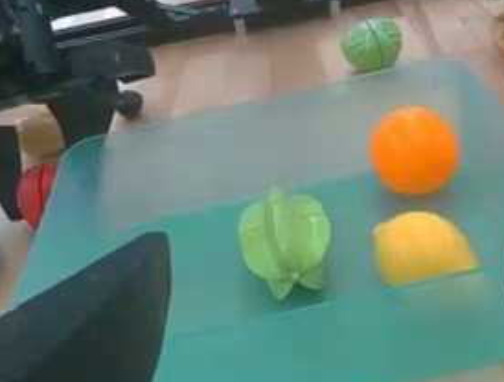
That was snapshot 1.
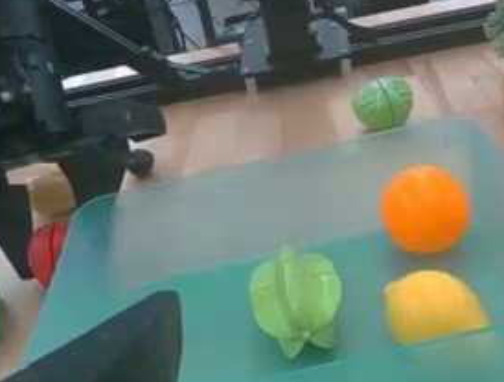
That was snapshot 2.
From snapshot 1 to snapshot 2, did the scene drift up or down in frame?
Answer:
down
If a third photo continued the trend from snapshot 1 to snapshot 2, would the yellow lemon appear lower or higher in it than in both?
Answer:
lower
